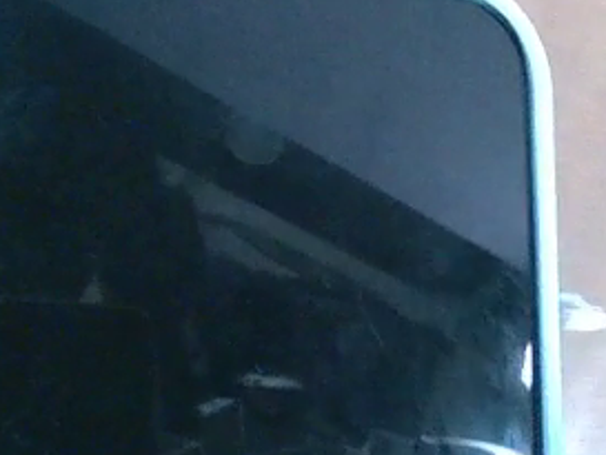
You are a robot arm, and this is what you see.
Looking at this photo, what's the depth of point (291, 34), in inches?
4.5 in.
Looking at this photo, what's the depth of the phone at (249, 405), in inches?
4.1 in.
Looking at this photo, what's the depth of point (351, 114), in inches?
4.5 in.
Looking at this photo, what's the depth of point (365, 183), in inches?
4.5 in.
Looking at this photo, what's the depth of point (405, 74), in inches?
4.6 in.
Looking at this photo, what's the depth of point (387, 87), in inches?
4.6 in.
